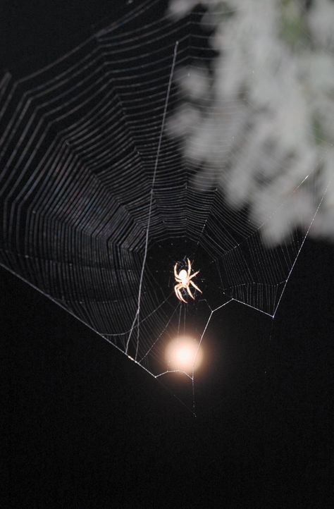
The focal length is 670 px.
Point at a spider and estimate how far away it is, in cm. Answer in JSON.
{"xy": [184, 281], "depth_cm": 52.0}
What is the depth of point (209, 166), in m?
0.468
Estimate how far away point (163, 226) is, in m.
0.509
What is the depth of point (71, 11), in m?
0.422
